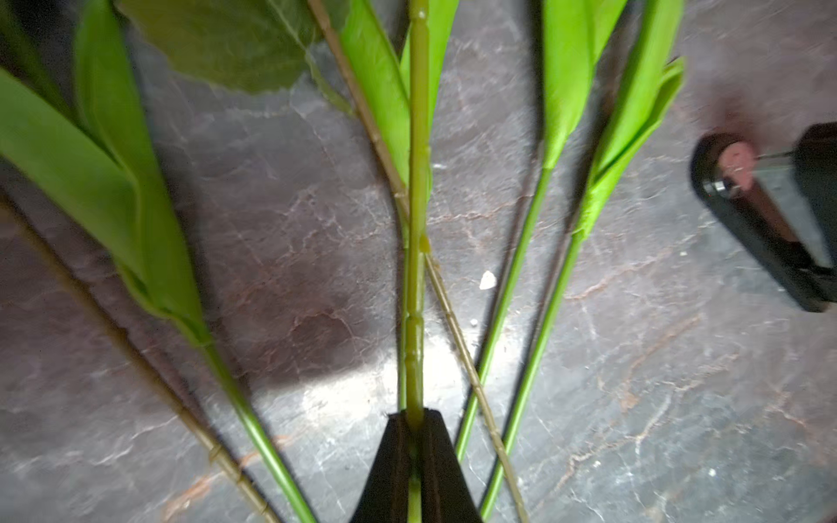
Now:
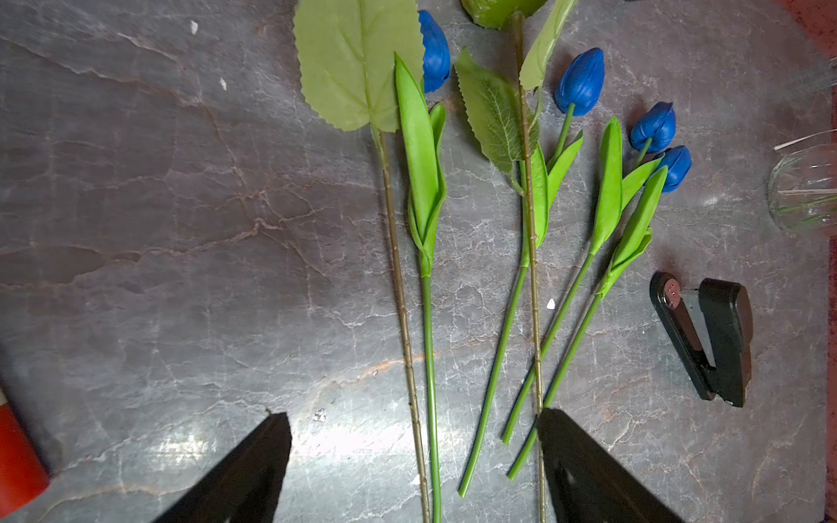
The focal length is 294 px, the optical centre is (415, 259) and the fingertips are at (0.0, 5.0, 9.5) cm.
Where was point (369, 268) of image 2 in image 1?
[99, 367]
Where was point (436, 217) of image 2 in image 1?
[172, 237]
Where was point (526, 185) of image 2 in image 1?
[349, 92]
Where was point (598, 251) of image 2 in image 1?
[563, 153]
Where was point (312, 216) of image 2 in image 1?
out of view
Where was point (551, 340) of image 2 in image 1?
[499, 337]
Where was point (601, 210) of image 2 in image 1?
[552, 71]
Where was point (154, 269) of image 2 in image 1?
out of view
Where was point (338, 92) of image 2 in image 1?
out of view
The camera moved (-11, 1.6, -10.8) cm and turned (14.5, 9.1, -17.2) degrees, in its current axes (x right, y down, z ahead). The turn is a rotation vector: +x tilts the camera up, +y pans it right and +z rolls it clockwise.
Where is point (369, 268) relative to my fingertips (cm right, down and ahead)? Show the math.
Same point in image 1: (99, 367)
Lens distortion: small
With the camera's turn undone = (99, 367) rotated by (-14.5, -9.1, 17.2) degrees = (-109, 350)
Shift in x = -109 − 369 = -478 px
Pixels from centre = -109 − 415 = -524 px
Depth = (focal length × move right − pixels from centre × move ahead) ÷ shift = (294 × (-11) − (-524) × (-10.8)) ÷ (-478) = (-3234 − 5659.2) ÷ (-478) = -8893.2 ÷ (-478) = 18.6 cm
Right of the camera = (x − centre x) × depth ÷ focal length = (369 − 415) × 18.6 ÷ 294 = -2.9 cm
Down from the camera = (y − centre y) × depth ÷ focal length = (268 − 259) × 18.6 ÷ 294 = 0.6 cm
From the fingertips = (right, down, depth) − fingertips = (-2.9, 0.6, 18.6) − (0.0, 5.0, 9.5) = (-2.9, -4.4, 9.1) cm
Would the fingertips close on that exact spot? no
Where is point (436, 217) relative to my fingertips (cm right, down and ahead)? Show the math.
Same point in image 1: (172, 237)
Lens distortion: small
With the camera's turn undone = (172, 237) rotated by (-14.5, -9.1, 17.2) degrees = (97, 224)
Shift in x = 97 − 436 = -339 px
Pixels from centre = 97 − 415 = -318 px
Depth = (focal length × move right − pixels from centre × move ahead) ÷ shift = (294 × (-11) − (-318) × (-10.8)) ÷ (-339) = (-3234 − 3434.4) ÷ (-339) = -6668.4 ÷ (-339) = 19.7 cm
Right of the camera ≈ 1.4 cm
Down from the camera ≈ -2.6 cm
From the fingertips = (right, down, depth) − fingertips = (1.4, -2.6, 19.7) − (0.0, 5.0, 9.5) = (1.4, -7.6, 10.2) cm
Would the fingertips close on that exact spot? no
